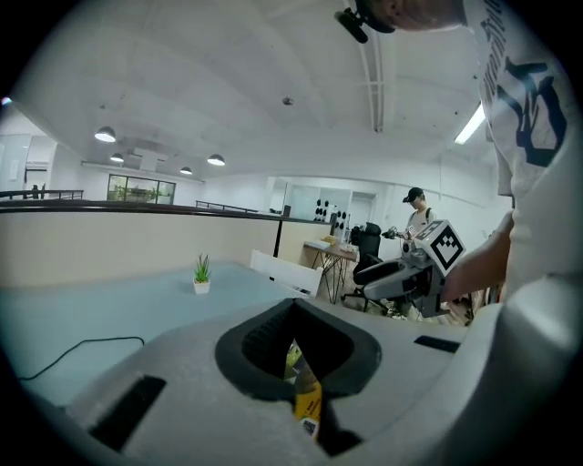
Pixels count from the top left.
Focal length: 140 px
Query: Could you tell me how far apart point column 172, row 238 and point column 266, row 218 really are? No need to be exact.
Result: About 61 centimeters, straight-line.
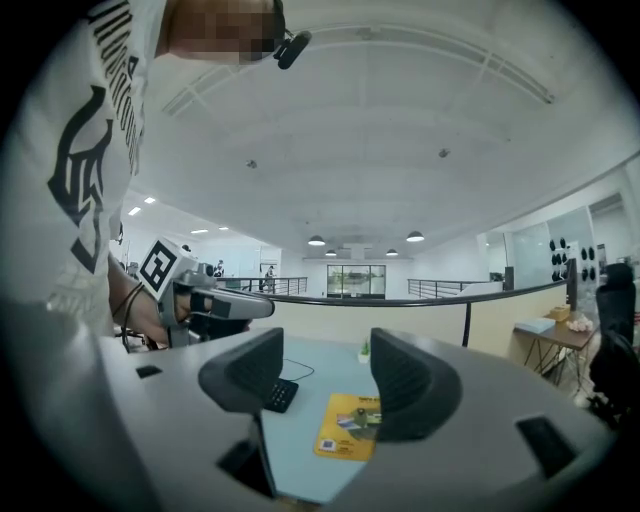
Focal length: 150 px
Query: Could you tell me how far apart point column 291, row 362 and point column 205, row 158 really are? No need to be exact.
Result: About 348 centimeters, straight-line.
